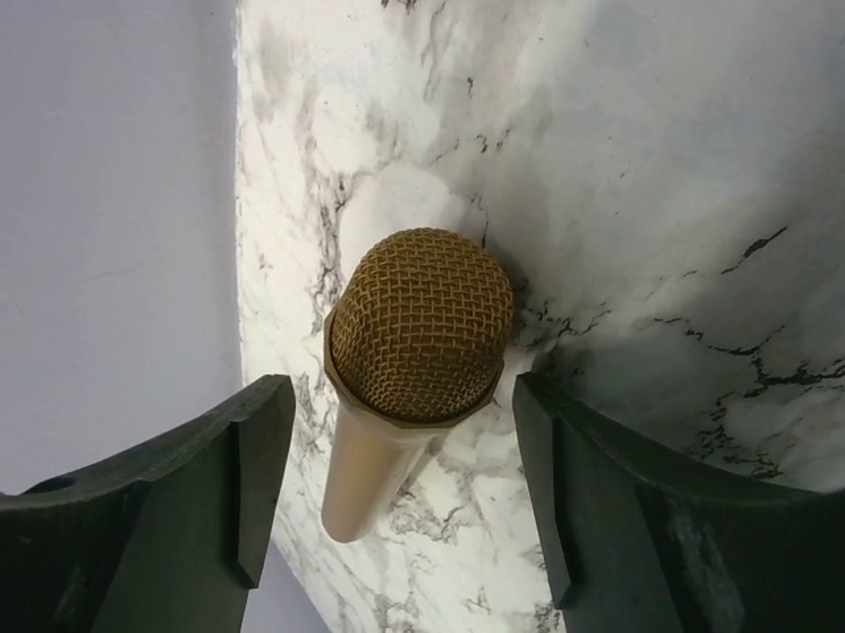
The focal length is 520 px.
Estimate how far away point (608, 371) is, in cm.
12.9
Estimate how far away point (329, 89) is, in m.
0.168
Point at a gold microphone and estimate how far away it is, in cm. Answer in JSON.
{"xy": [417, 329], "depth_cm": 11.6}
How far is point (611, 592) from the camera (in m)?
0.077
